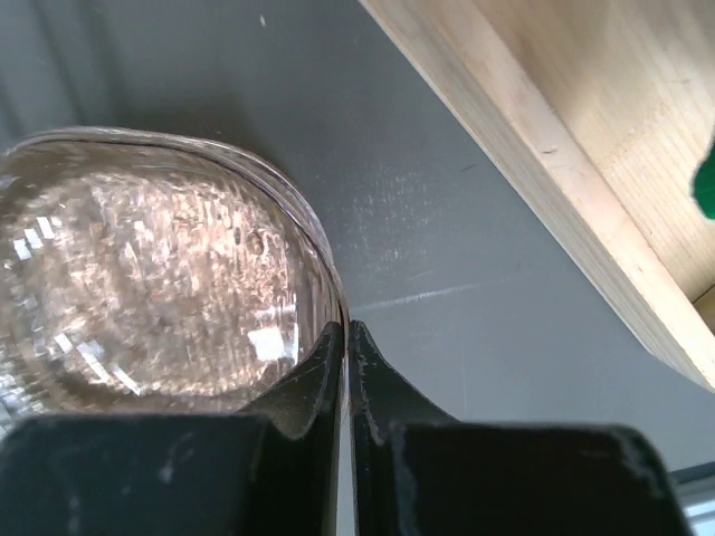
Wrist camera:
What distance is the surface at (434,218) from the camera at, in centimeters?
Around 23.1 cm.
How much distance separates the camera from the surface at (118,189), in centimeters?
Looks like 17.9 cm.
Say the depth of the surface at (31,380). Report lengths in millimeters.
Somewhere near 189 mm.
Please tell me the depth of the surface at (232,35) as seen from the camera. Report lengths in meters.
It's about 0.190 m away.
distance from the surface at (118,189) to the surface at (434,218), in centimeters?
14.8 cm or so.
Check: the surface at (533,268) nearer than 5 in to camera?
no
